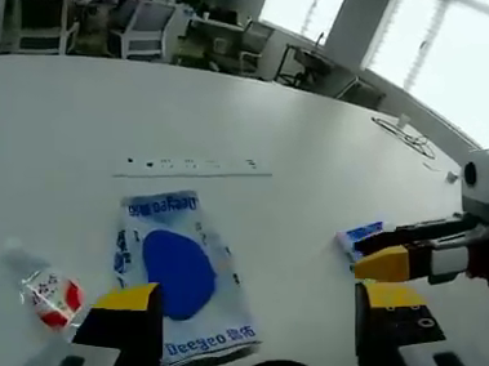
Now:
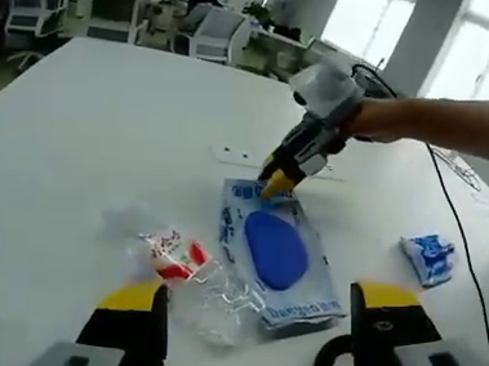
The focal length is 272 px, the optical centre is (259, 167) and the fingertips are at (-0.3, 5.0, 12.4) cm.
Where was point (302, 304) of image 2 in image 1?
[206, 336]
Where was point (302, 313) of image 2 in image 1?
[204, 347]
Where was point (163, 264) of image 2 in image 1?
[44, 311]
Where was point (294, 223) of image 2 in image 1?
[200, 239]
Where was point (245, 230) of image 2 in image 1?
[143, 254]
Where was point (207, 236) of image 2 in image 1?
[101, 268]
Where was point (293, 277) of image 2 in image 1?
[197, 304]
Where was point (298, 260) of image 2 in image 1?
[203, 283]
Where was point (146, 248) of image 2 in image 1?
[28, 295]
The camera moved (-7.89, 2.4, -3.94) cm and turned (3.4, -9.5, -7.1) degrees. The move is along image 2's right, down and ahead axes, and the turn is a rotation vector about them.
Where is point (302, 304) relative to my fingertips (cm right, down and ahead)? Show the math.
In image 1: (206, 336)
Lens distortion: too large to triangulate
Depth ≈ 25.5 cm
Right of the camera ≈ 4.5 cm
Down from the camera ≈ 14.3 cm
From the fingertips = (right, down, depth) − fingertips = (4.5, 14.3, 25.5) − (-0.3, 5.0, 12.4) = (4.8, 9.3, 13.1) cm
If I closed now, would that point be between the fingertips? no
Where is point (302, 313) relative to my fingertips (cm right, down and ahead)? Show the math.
In image 1: (204, 347)
Lens distortion: too large to triangulate
Depth ≈ 24.0 cm
Right of the camera ≈ 4.3 cm
Down from the camera ≈ 14.6 cm
From the fingertips = (right, down, depth) − fingertips = (4.3, 14.6, 24.0) − (-0.3, 5.0, 12.4) = (4.6, 9.6, 11.6) cm
If I closed now, would that point be between the fingertips? no
